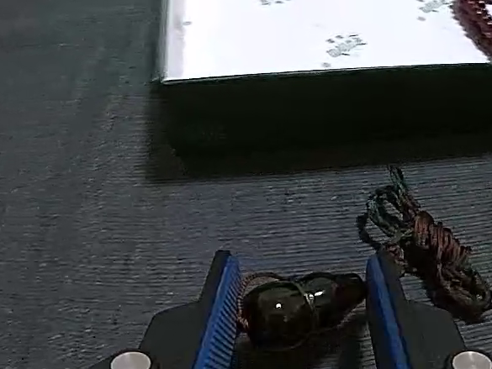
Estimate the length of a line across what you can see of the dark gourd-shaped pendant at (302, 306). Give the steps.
Real size ≈ 1.6 cm
Edges: (301, 275), (305, 340)
Size in pixels = sqrt((305 - 301)^2 + (340 - 275)^2) = 65 px
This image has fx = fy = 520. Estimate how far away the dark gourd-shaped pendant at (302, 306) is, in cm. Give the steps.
Distance from the camera = focal length * real size / size in pixels = 520 * 1.6 / 65 = 12.8 cm
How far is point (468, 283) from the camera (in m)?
0.144
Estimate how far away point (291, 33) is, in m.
0.222
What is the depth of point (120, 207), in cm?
15.9
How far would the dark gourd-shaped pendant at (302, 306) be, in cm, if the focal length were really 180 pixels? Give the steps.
Distance from the camera = focal length * real size / size in pixels = 180 * 1.6 / 65 = 4.4 cm
